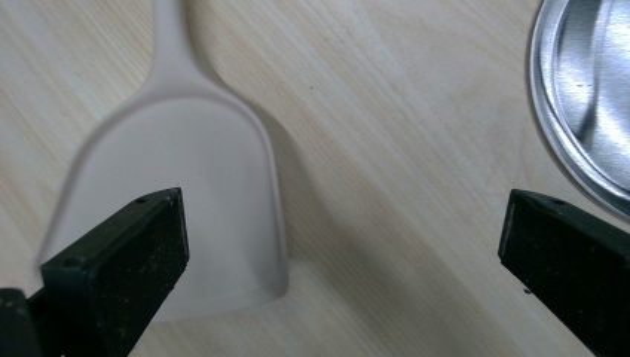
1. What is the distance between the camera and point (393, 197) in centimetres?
~14.7 centimeters
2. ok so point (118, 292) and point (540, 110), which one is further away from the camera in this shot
Point (540, 110)
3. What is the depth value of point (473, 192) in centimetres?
~14.4 centimeters
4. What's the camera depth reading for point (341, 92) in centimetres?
~15.0 centimeters
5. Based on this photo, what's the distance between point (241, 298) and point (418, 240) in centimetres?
~8.6 centimeters
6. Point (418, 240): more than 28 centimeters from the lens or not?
No
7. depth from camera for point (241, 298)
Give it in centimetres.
~15.0 centimeters
